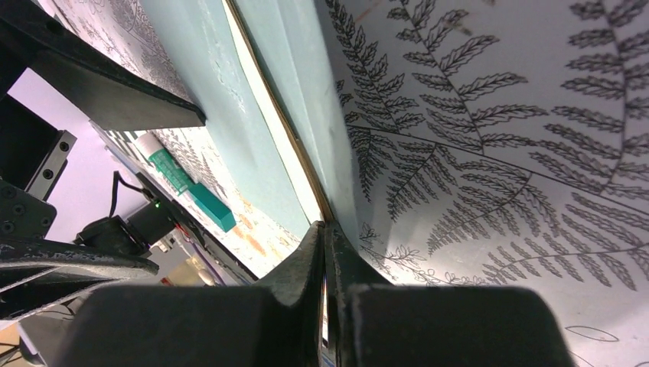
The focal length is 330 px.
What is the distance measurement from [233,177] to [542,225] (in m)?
0.19

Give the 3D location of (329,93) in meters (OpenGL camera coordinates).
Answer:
(0.001, 0.031, -0.108)

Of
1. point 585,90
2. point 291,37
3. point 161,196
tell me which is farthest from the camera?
point 161,196

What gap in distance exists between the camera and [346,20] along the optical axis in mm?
86

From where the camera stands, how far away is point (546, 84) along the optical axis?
0.06m

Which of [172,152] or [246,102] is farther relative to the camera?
[172,152]

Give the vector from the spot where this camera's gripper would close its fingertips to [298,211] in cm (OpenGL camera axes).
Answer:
(-1.5, 0.5, -3.4)

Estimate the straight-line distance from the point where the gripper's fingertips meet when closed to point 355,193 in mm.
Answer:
25

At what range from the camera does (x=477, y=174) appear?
87 millimetres

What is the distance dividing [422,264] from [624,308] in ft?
0.21

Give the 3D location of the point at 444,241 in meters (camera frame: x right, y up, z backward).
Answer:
(0.041, -0.019, -0.115)

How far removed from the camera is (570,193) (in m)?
0.07

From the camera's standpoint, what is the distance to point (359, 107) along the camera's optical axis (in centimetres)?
10.3

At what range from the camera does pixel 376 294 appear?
33mm

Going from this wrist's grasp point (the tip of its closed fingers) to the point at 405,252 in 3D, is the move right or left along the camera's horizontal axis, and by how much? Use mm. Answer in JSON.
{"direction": "right", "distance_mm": 33}

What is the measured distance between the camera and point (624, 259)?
0.241 feet

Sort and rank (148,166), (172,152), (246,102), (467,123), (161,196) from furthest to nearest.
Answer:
(161,196) > (148,166) > (172,152) > (246,102) > (467,123)

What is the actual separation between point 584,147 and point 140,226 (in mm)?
611

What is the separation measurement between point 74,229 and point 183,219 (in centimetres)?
45.8

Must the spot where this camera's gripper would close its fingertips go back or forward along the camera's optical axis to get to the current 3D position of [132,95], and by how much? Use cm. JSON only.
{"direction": "forward", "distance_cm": 3.1}

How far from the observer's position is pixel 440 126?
0.283 ft

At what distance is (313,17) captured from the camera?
0.305ft

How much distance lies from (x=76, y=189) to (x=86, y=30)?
62.9 cm

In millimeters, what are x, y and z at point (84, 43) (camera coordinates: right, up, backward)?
(-127, 76, -172)

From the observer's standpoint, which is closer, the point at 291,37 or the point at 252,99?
the point at 291,37

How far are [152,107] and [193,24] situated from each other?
6.7cm

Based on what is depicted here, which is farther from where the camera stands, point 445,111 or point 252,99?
point 252,99
